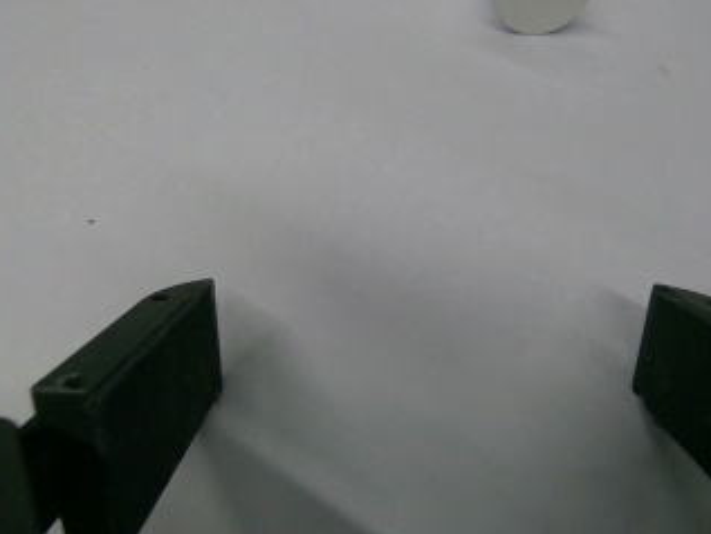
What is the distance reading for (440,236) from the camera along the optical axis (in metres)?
0.115

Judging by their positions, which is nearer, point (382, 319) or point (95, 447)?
point (95, 447)

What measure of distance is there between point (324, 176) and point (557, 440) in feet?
0.265

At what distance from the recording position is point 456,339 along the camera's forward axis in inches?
4.07

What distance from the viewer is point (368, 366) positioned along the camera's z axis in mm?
101

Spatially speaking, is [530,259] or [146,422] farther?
[530,259]

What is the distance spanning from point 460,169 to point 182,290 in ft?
0.249

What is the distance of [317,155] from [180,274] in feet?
0.149

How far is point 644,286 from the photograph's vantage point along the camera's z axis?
0.107 meters

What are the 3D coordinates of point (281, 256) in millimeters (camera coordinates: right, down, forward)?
(-17, -2, 114)

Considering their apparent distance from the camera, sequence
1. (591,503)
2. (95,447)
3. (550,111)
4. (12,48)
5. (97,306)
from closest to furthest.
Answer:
(95,447)
(591,503)
(97,306)
(550,111)
(12,48)

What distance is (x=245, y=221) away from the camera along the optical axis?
120mm

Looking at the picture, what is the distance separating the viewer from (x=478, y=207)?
4.67 inches

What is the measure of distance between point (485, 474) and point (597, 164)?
0.272 feet

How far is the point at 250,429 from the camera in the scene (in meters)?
0.097

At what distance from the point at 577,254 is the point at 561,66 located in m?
0.065

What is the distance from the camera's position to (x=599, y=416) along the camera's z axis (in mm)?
94

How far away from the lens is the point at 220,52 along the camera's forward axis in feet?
0.489

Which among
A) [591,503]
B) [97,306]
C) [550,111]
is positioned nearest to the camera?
[591,503]

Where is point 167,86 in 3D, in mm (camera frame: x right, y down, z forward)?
(-54, -52, 143)

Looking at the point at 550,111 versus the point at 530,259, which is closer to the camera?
the point at 530,259

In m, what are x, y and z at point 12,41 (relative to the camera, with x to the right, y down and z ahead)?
(-0.106, -0.070, 0.155)

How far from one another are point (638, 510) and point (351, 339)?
6.3 cm
